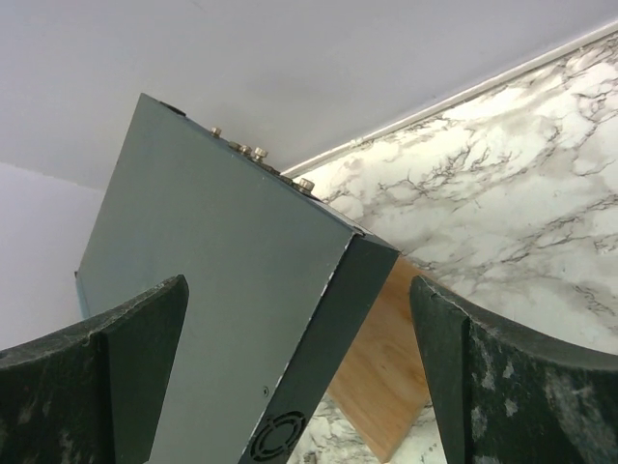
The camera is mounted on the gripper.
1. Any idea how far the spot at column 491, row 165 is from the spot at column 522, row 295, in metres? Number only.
0.167
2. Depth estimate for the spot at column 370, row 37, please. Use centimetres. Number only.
47.9
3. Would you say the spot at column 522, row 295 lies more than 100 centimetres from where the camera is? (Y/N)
N
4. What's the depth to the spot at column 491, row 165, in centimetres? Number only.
47.4
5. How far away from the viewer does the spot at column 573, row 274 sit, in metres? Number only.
0.377
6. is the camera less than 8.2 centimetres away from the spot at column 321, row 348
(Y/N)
N
